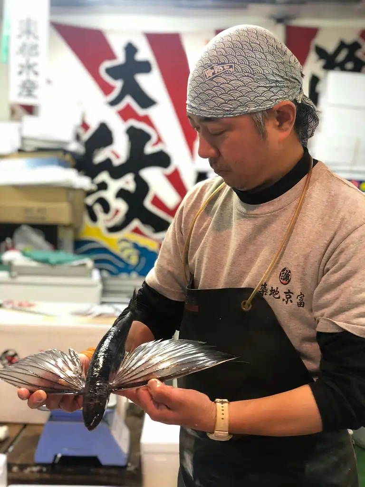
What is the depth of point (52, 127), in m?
3.227
